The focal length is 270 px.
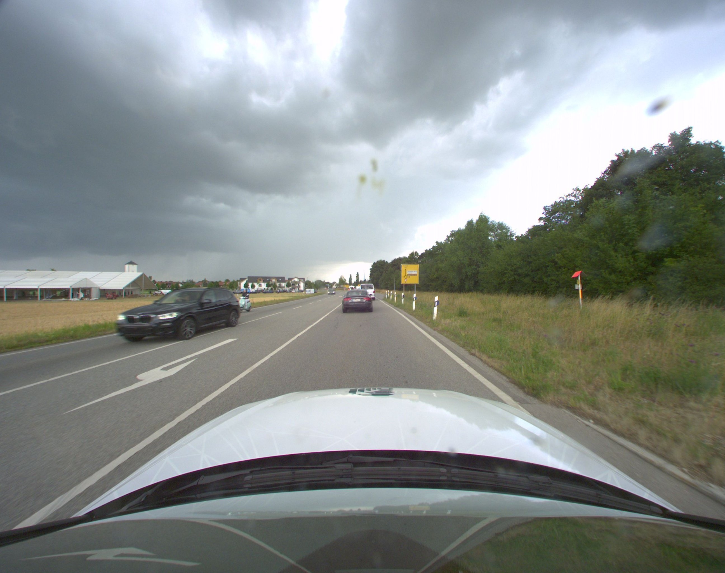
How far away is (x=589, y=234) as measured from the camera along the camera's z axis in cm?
1466

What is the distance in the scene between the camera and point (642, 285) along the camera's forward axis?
12944 millimetres

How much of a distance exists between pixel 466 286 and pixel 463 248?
16.3 feet

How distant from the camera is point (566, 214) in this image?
31565 mm

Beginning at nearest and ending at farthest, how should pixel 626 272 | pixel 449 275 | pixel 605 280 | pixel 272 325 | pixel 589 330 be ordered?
pixel 589 330
pixel 272 325
pixel 626 272
pixel 605 280
pixel 449 275

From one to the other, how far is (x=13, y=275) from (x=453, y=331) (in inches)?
4661

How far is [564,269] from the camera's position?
16496mm

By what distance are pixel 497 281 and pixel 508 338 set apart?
19350 mm

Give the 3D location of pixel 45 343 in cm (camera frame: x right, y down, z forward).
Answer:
(-1013, 182, 852)

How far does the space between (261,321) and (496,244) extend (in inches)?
1093

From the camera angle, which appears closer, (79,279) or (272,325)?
(272,325)

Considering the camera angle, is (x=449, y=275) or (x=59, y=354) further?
(x=449, y=275)

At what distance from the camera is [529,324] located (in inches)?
384

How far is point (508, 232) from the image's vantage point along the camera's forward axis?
34.2m

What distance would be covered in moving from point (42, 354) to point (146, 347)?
2453mm

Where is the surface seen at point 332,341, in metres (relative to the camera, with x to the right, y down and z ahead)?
(-0.99, 1.58, 7.74)

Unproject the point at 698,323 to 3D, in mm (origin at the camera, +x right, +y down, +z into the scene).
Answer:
(7471, 854, 6122)

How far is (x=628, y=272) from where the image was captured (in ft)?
43.2

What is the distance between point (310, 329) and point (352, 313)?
19.4ft

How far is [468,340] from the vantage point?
7169 mm

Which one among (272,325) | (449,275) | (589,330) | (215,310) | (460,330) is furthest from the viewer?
(449,275)

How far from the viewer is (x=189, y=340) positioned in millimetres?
8481

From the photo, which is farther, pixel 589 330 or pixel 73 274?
pixel 73 274
